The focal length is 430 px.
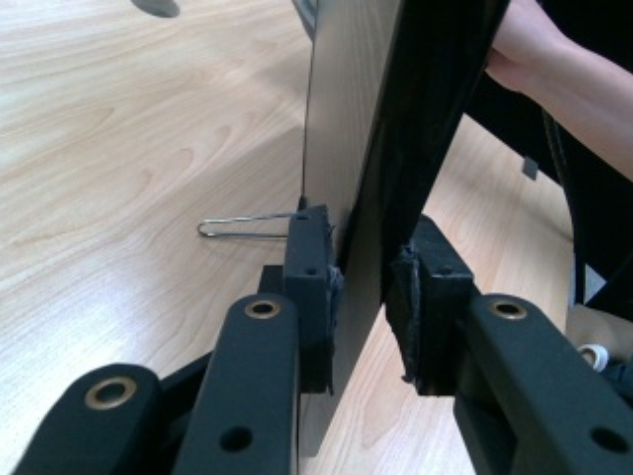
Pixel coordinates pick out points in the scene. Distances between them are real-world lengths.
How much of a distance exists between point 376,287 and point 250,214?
0.237 meters

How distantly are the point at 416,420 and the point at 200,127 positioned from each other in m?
0.275

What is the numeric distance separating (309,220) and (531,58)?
0.388 m

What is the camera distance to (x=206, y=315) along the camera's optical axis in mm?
260

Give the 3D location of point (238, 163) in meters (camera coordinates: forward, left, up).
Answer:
(0.348, 0.063, 0.060)

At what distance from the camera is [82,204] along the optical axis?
10.54 inches

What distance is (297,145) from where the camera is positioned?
395 mm

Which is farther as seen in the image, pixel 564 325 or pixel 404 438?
pixel 564 325

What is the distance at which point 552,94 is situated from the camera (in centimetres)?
40.8

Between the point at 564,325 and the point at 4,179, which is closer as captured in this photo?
the point at 4,179

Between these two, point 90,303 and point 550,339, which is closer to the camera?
point 550,339

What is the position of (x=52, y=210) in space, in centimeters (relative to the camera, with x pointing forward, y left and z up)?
(25.7, 15.9, 1.6)

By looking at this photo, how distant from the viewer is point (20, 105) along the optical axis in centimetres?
29.2

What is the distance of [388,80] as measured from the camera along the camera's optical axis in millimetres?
68

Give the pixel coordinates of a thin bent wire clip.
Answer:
(236, 228)

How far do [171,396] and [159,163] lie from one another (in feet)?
0.899

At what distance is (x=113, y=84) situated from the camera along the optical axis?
0.342 m

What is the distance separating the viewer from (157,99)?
0.351m
